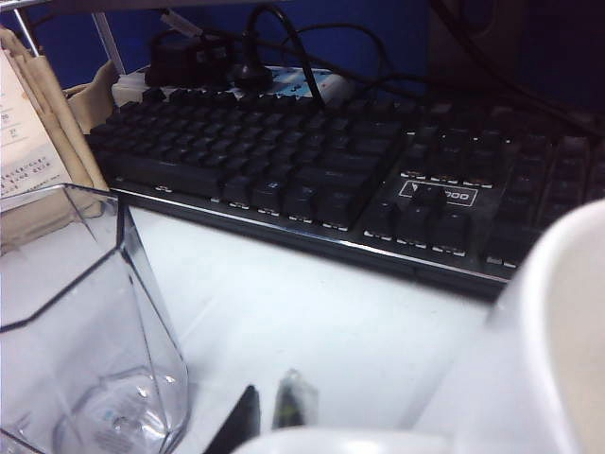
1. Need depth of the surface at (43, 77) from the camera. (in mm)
303 millimeters
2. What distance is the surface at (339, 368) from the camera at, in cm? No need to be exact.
20 centimeters
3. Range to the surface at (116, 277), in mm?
132 millimeters
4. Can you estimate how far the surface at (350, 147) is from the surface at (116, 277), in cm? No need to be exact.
19 centimeters
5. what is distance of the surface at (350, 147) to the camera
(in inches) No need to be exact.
11 inches
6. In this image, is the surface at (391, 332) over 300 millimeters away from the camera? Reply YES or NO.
NO
